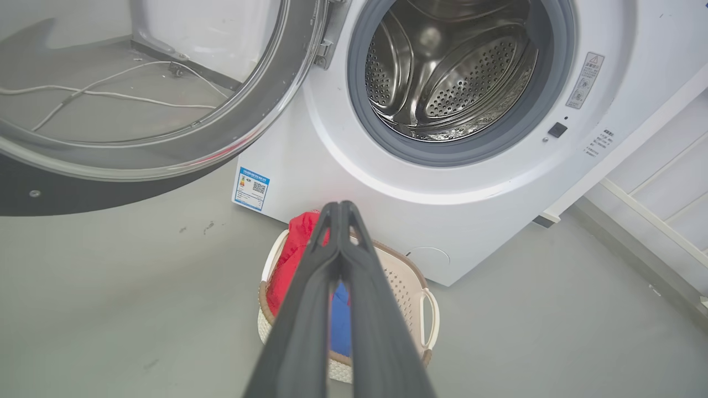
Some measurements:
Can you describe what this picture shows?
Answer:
A gripper reaches over a basket holding red and blue fabric, in front of a white front-loading washing machine on a grey floor.
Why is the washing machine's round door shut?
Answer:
The washing machine's round door is actually open.
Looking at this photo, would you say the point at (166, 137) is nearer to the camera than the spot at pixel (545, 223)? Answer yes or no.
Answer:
Yes
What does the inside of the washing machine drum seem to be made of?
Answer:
Shiny perforated metal
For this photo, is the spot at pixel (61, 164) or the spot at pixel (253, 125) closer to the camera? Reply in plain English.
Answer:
The nearer one is the spot at pixel (61, 164).
